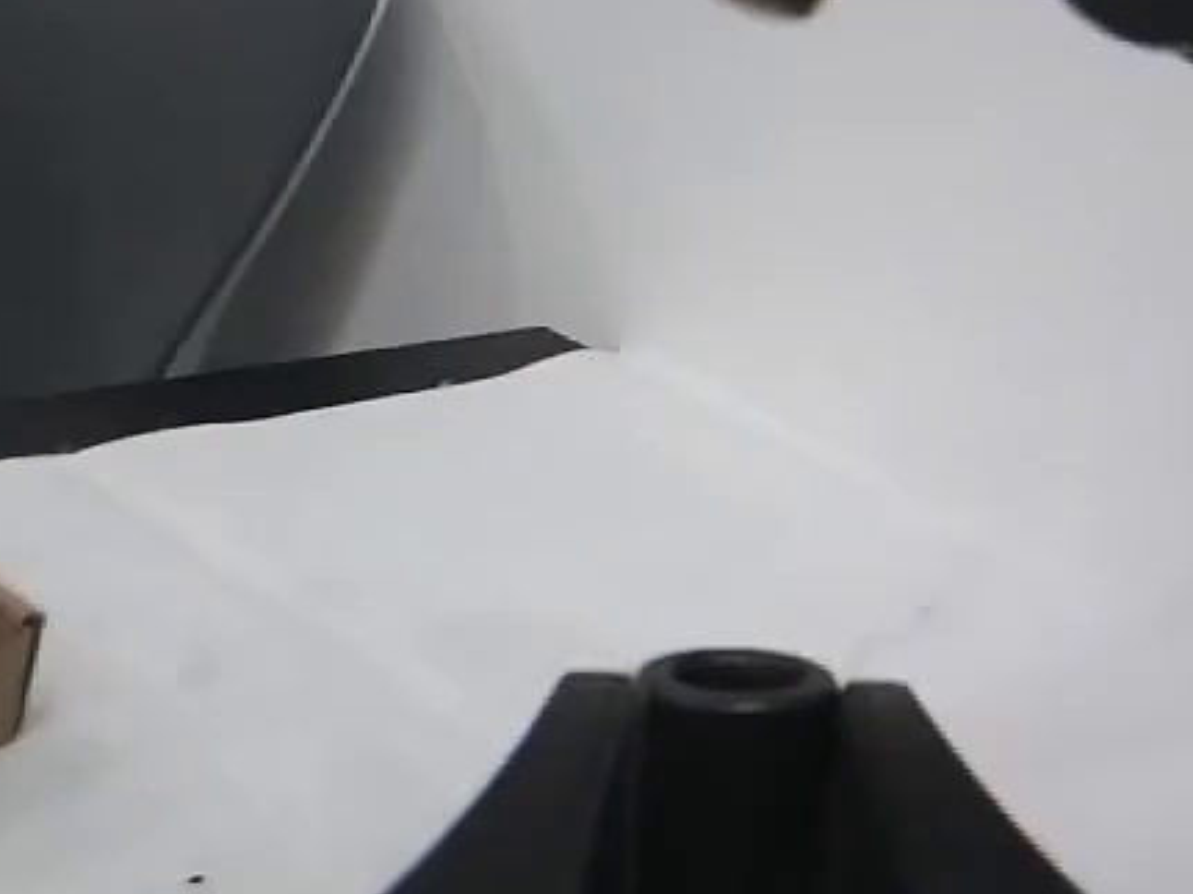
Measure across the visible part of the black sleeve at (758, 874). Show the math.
True size ≈ 1.6 cm
Edges: (633, 869), (832, 877)
Apparent size = √((832 - 633)² + (877 - 869)²) = 199 px
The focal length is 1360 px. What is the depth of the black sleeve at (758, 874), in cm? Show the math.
Depth = focal length × true size / apparent size = 1360 × 1.6 / 199 = 10.9 cm
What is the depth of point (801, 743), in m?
0.106
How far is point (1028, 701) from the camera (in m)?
0.584
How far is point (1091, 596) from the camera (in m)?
0.709
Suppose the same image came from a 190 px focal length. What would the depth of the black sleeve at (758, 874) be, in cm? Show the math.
Depth = focal length × true size / apparent size = 190 × 1.6 / 199 = 1.5 cm
